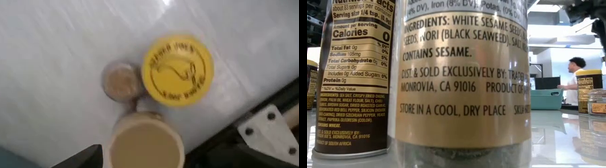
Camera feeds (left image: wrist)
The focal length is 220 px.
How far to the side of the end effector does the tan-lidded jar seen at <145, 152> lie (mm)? left by 14 mm
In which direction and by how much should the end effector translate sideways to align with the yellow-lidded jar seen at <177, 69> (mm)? right by 7 mm
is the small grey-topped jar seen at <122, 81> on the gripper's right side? nope
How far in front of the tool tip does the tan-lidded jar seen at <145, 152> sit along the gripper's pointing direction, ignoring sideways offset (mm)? 49 mm
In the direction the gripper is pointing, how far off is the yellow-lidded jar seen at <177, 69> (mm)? 50 mm
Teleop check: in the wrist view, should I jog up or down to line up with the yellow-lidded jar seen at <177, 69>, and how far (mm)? up by 34 mm
